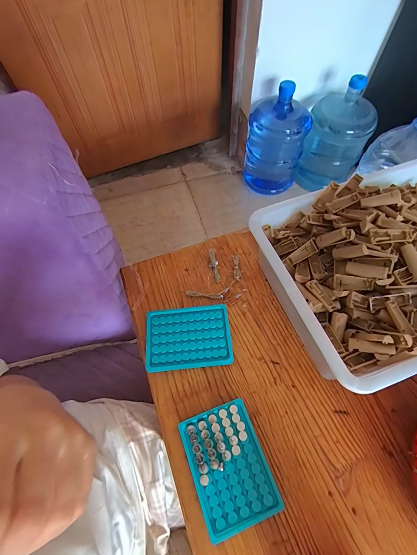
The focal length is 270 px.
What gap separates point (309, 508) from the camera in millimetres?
343

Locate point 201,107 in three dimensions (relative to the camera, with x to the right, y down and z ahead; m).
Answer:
(-0.031, -0.790, 1.275)

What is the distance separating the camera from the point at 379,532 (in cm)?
32.7

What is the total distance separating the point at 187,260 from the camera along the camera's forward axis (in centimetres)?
52.7

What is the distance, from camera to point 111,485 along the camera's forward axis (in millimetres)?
342

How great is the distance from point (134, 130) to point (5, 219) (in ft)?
3.78

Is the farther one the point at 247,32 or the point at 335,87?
the point at 335,87

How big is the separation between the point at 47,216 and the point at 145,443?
1.105 feet

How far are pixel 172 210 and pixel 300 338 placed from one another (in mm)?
989

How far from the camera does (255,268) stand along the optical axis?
1.687 ft

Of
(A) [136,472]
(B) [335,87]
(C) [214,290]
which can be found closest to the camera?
(A) [136,472]

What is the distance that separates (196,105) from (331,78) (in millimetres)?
564

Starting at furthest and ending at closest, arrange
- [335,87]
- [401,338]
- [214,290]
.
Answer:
1. [335,87]
2. [214,290]
3. [401,338]

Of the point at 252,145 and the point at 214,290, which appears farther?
the point at 252,145

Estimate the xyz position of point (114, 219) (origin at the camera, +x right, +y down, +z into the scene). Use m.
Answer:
(-0.429, -0.266, 1.253)

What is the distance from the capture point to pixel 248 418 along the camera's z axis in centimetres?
37.9

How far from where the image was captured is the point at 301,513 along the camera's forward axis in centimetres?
34.2

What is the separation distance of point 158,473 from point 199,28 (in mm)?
1307

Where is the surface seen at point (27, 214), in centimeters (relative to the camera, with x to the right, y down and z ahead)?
(-20.4, -7.1, 30.9)

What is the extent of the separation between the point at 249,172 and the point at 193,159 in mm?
298

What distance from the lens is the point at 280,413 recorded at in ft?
1.30

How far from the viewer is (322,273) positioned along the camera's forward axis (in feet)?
1.33

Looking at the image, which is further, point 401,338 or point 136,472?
point 136,472
